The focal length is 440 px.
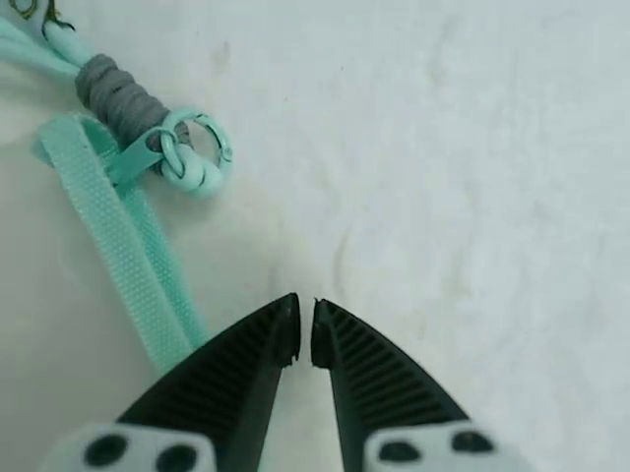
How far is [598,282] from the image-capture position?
0.162 m

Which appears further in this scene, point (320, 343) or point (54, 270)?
point (54, 270)

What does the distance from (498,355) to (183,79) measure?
15.1 cm

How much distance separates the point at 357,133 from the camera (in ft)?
0.530

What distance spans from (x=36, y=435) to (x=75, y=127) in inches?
4.42

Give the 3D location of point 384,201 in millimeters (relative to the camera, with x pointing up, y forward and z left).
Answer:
(13, 161, -22)

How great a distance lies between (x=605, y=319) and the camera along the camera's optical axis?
6.38 inches

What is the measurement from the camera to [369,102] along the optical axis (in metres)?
0.162

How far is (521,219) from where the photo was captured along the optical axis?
0.532 ft

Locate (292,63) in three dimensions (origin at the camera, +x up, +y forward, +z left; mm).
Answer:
(63, 162, 12)

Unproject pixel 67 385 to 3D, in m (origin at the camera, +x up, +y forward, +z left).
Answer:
(-0.053, 0.156, 0.091)

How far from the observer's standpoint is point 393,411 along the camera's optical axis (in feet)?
0.278

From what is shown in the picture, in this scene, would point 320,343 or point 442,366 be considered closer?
point 320,343

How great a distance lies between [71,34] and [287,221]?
95mm

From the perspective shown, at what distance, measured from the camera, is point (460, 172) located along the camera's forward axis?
162 millimetres

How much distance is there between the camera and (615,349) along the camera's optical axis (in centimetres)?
16.2

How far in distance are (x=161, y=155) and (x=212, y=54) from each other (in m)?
0.050

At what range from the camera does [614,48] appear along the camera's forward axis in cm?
16.4

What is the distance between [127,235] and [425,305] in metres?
0.102

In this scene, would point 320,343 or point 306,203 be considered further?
point 306,203

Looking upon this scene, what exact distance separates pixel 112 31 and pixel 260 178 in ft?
0.245
